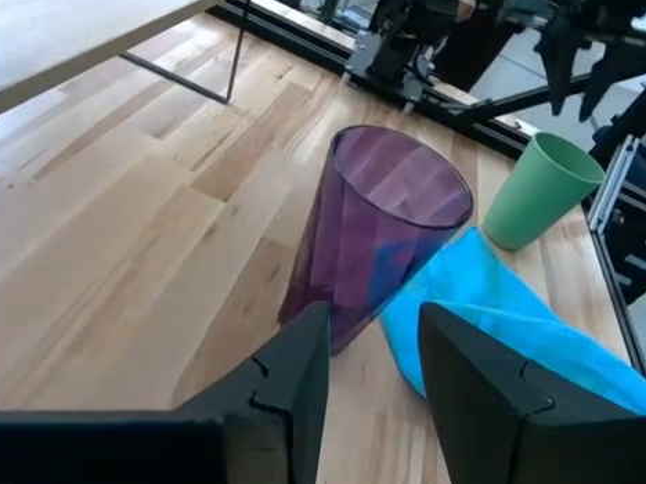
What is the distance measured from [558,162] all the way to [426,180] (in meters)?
0.295

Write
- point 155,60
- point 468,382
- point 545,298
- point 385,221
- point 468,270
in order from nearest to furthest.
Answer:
point 468,382 < point 385,221 < point 468,270 < point 545,298 < point 155,60

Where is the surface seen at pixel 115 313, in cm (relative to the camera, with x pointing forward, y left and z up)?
(31.1, 14.2, -4.9)

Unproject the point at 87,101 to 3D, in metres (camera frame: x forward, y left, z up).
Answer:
(0.460, 0.237, 0.142)

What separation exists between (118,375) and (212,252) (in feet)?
0.412

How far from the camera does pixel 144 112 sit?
480mm

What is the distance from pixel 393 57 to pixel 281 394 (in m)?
0.699

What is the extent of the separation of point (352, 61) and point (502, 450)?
0.720 m

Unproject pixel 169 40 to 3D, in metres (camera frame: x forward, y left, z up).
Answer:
(0.606, 0.204, 0.268)

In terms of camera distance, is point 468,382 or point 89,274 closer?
point 468,382

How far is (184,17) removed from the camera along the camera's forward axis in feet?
1.143

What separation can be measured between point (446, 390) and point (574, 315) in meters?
0.480

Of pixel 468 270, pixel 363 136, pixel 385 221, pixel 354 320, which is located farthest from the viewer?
pixel 468 270

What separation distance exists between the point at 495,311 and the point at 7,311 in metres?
0.373

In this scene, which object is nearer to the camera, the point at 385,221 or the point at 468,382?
the point at 468,382

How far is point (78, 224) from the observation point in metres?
0.352

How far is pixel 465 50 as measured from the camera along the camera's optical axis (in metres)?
0.681

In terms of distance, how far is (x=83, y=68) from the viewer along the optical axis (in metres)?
0.262

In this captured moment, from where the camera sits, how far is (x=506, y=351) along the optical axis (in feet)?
0.250

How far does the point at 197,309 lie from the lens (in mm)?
335

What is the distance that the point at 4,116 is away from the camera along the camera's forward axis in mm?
407

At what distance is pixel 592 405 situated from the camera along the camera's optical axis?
58 millimetres

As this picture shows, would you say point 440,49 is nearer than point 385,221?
No
